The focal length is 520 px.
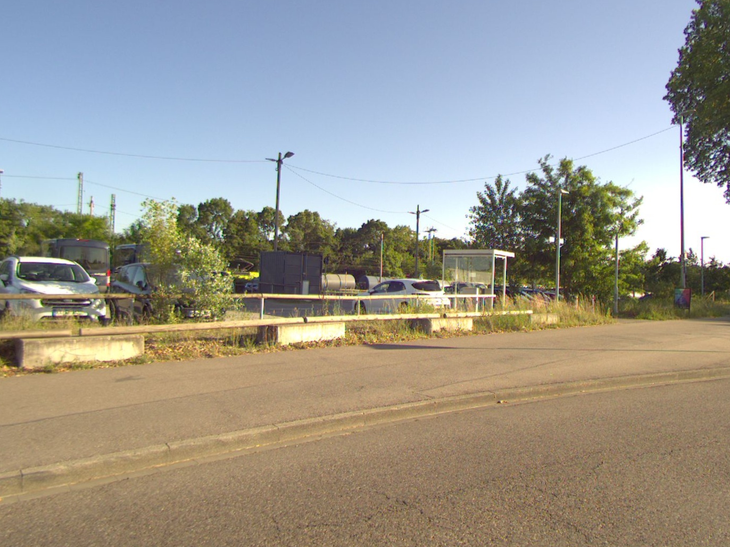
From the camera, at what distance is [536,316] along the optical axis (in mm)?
15264

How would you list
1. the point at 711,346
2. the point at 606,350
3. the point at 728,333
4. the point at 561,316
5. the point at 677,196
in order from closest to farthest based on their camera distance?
the point at 606,350, the point at 711,346, the point at 728,333, the point at 561,316, the point at 677,196

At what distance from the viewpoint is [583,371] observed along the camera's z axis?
7.77 meters

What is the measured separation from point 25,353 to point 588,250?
75.9 feet

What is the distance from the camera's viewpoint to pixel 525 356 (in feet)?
29.3

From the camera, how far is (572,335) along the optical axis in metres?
12.1

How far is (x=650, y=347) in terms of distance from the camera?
407 inches

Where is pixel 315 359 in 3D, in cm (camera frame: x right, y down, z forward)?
(-76, 128, 809)

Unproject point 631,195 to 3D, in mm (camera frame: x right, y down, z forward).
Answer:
(12033, -3355, 23190)

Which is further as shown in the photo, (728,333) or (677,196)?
(677,196)

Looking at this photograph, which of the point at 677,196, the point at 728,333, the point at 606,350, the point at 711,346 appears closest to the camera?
the point at 606,350

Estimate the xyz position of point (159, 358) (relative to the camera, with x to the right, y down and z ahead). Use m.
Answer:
(-3.08, 1.22, 7.98)

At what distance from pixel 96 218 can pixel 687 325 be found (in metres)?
37.0

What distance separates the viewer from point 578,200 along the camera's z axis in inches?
891

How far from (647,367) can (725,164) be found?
1701 inches

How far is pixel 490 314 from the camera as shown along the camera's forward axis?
46.1ft

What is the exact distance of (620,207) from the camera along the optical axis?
23706mm

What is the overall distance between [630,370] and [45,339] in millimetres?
8732

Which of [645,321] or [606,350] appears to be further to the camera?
[645,321]

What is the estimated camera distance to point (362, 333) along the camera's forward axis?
10955 mm

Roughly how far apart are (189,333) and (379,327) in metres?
4.07

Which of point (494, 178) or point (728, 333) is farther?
point (494, 178)

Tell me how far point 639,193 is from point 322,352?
20.2 m
